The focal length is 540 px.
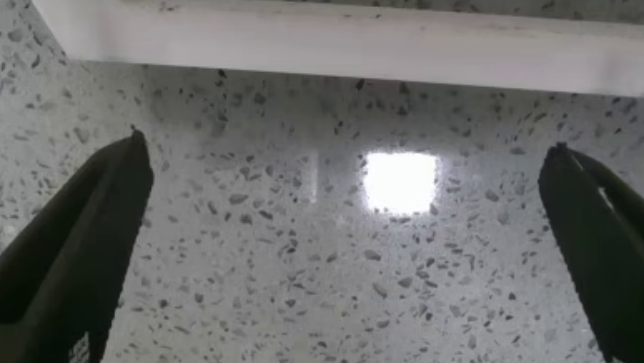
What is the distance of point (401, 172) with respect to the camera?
0.497 ft

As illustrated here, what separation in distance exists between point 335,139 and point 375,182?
1.7cm

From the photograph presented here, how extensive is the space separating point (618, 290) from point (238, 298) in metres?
0.11

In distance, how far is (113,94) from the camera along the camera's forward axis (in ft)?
0.47

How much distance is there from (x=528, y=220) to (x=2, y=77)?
0.15 m

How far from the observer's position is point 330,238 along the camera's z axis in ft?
0.53

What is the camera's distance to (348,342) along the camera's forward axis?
178 mm

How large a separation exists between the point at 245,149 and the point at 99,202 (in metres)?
0.06

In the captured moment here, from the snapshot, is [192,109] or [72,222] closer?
[72,222]

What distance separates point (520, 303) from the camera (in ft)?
0.56

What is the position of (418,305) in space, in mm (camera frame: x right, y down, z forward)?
(30, 39, 171)

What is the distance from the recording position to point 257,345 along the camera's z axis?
18.0 cm

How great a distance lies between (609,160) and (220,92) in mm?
107

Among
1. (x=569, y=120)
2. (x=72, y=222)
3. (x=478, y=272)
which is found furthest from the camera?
(x=478, y=272)

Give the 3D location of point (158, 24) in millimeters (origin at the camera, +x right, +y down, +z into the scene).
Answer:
(-31, -30, 102)

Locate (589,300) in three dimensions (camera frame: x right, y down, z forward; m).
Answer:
(0.052, 0.023, 0.107)

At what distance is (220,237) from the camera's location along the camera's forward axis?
0.531 ft

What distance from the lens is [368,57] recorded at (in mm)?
104

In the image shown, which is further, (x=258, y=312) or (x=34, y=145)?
(x=258, y=312)

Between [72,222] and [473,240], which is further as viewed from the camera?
[473,240]

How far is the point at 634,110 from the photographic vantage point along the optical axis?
14.3 cm

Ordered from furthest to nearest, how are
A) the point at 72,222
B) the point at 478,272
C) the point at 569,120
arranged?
1. the point at 478,272
2. the point at 569,120
3. the point at 72,222

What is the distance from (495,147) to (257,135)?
0.07 m
